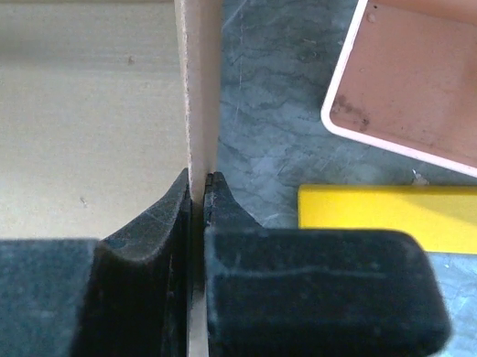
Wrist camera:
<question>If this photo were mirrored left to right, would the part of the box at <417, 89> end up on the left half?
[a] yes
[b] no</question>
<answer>a</answer>
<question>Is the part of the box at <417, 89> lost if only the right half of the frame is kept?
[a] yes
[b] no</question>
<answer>b</answer>
